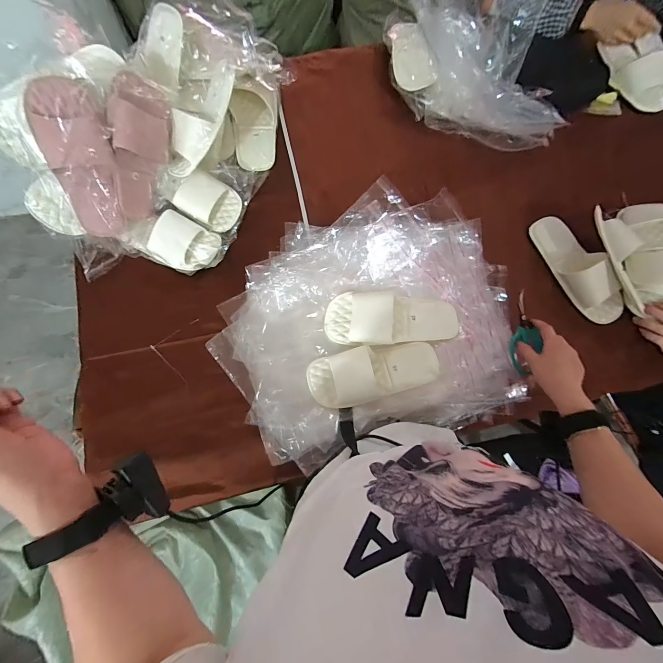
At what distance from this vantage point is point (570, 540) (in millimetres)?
215

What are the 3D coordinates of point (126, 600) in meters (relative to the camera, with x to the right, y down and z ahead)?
(-0.191, 0.251, 0.280)

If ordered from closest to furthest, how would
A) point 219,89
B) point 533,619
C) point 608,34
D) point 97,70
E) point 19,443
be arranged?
point 533,619, point 19,443, point 97,70, point 219,89, point 608,34

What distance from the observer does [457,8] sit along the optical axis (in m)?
0.74

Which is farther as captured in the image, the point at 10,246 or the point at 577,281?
the point at 10,246

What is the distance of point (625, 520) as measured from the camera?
35.2 cm

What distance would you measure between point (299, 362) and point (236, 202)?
377mm

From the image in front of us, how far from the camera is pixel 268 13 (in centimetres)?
120.6

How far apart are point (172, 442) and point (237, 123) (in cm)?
69.9

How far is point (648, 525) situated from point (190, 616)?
0.50m

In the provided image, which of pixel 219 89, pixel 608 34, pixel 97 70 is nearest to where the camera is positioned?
pixel 97 70

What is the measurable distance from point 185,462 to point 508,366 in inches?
23.47

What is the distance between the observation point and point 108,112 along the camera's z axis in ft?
1.67

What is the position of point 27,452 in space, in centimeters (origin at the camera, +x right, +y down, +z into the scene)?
(-26.8, 10.7, 26.5)

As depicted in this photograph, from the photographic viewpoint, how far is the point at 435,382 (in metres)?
0.53

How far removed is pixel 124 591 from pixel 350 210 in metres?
0.59

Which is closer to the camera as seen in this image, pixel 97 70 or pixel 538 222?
pixel 97 70

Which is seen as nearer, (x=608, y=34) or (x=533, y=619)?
(x=533, y=619)

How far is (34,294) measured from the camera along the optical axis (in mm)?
1402

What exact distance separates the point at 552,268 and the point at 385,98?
545mm

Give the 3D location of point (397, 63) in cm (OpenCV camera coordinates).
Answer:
(15.7, -63.9, 71.7)

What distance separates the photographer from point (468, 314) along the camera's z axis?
0.57 metres

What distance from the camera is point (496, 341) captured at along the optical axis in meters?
0.55
